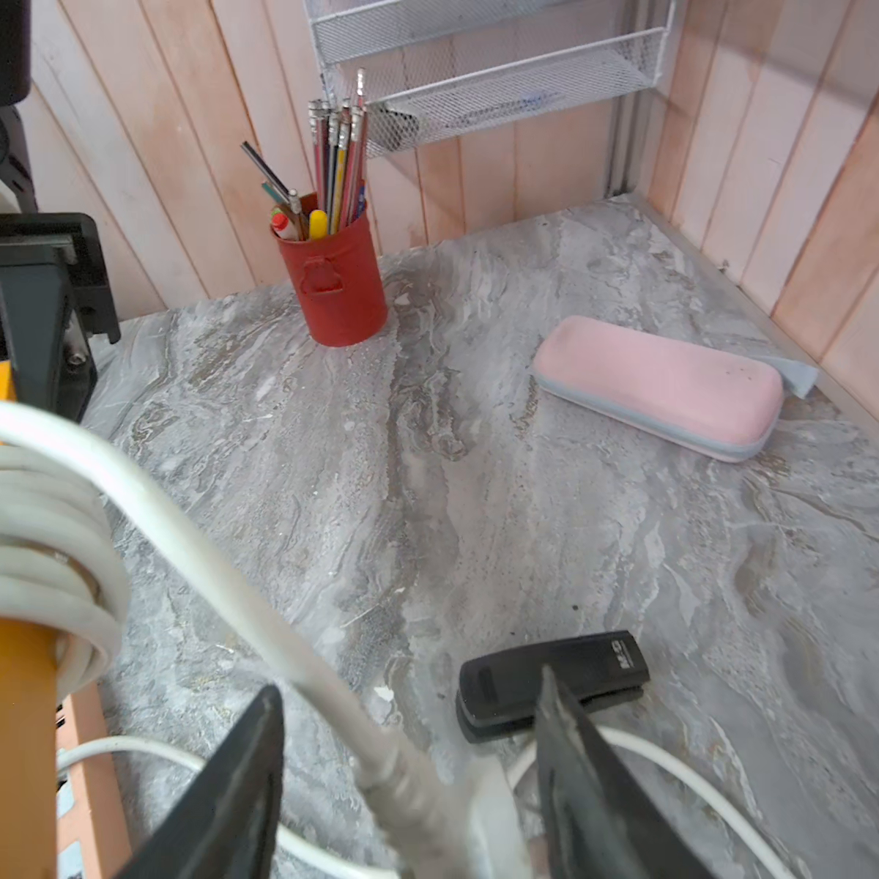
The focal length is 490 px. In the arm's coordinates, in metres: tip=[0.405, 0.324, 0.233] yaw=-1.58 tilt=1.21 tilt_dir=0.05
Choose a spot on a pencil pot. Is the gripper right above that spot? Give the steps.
Pencil pot: pixel (332, 266)
Spot straight below the gripper: (422, 723)
Offset right in the image: about -0.101 m
Offset up in the image: about 0.385 m
Image right, in the arm's axes = (cos(yaw), sin(yaw)) = (cos(-1.58), sin(-1.58)) = (-0.009, -1.000)
Image up, in the arm's axes = (-sin(yaw), cos(yaw)) = (1.000, -0.009)
Move = offset right * image right + offset up * image up = -0.101 * (-0.009, -1.000) + 0.385 * (1.000, -0.009) = (0.386, 0.098) m
Goal = tip + move = (0.405, 0.324) + (0.386, 0.098) = (0.791, 0.422) m
Length of the move = sqrt(0.386^2 + 0.098^2) = 0.398 m
Lined up (within 0.02 m)? 0.398 >= 0.02, so no
